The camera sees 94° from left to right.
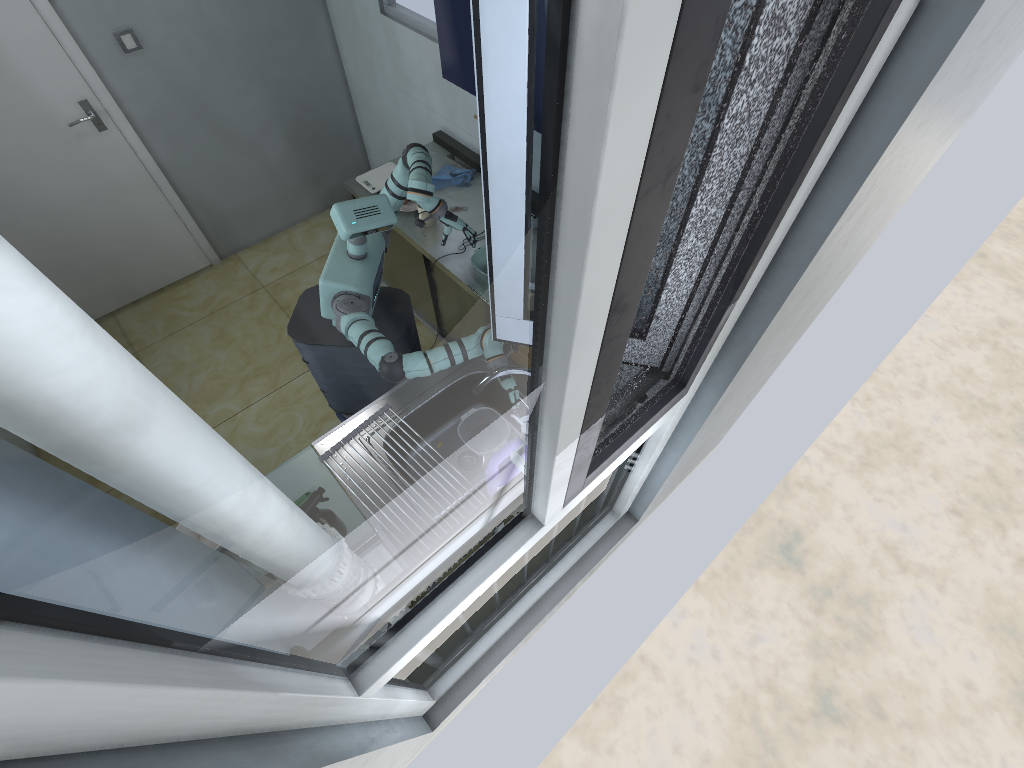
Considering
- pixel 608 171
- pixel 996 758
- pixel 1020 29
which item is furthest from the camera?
pixel 996 758

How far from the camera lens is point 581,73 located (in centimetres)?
30.5

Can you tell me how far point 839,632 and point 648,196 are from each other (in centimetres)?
4215.1

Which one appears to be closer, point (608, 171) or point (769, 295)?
point (608, 171)

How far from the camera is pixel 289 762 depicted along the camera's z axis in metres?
0.621

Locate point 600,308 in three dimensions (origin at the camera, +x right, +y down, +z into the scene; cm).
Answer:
(9.1, -7.7, 49.1)

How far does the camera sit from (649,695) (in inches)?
1193.54

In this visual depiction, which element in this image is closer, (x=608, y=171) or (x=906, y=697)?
(x=608, y=171)

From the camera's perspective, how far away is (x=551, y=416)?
65.2cm

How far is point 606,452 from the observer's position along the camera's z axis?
102.8 cm

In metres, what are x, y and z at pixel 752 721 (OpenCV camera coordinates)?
(14.827, 20.807, 29.532)

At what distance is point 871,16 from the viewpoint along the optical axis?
525mm

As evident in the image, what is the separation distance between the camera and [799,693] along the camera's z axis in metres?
30.321

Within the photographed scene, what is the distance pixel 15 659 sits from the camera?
0.895ft

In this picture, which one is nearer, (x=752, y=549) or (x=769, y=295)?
(x=769, y=295)

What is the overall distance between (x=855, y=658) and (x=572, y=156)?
42.370 metres

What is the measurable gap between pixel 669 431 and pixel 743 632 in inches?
1502.72

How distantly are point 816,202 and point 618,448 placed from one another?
1.866 feet

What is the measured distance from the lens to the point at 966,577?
34.107 meters

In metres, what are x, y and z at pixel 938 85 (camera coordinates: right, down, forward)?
(0.569, -0.399, 0.640)

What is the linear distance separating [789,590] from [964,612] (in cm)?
1159.1

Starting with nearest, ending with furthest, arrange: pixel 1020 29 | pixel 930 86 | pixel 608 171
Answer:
pixel 608 171
pixel 930 86
pixel 1020 29

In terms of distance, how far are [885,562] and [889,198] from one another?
4475.8 cm
